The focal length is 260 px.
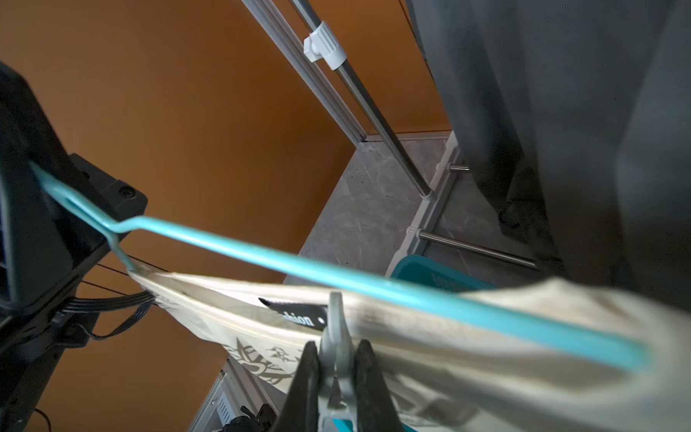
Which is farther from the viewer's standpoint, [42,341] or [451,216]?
[451,216]

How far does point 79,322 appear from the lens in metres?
0.176

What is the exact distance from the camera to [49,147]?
86 mm

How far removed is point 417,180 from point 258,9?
55.9 cm

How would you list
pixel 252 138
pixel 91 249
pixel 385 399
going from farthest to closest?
1. pixel 252 138
2. pixel 91 249
3. pixel 385 399

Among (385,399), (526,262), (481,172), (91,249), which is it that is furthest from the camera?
(481,172)

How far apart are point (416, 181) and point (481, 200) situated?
14.0 cm

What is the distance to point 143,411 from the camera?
62.8 centimetres

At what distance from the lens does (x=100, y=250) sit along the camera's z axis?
4.82 inches

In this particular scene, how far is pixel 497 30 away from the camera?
210 mm

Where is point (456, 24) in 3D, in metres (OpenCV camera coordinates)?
(0.120, -0.194, 0.279)

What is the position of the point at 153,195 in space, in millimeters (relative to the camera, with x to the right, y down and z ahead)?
(-427, -44, 561)

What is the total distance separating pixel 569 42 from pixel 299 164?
0.720m

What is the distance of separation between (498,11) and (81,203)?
10.72 inches

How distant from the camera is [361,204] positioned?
73.9cm

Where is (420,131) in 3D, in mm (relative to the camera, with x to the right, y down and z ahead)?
(218, -233, 764)

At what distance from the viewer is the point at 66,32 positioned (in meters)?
0.432

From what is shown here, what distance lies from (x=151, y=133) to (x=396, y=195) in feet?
1.886

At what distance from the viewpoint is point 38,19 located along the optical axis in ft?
1.340

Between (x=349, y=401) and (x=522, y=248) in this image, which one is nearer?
(x=349, y=401)

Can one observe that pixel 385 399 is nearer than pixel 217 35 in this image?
Yes

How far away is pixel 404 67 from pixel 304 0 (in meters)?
0.356

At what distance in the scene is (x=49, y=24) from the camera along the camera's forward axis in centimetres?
41.8
